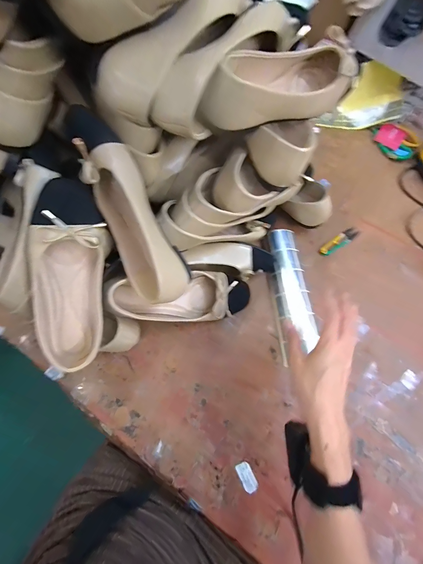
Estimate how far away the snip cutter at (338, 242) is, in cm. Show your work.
Opposite edges: (320, 254), (357, 229)
Actual size across the line of sight: about 9.1 cm
Size in pixels = sqrt((357 - 320)^2 + (254 - 229)^2) = 45 px
Focal length: about 260 px
Depth = focal length * actual size / size in pixels = 260 * 9.1 / 45 = 52.6 cm
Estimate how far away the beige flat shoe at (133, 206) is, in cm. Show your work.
Opposite edges: (75, 105), (170, 301)
Actual size across the line of sight: about 27.9 cm
Size in pixels = sqrt((170 - 75)^2 + (301 - 105)^2) = 218 px
Depth = focal length * actual size / size in pixels = 260 * 27.9 / 218 = 33.3 cm
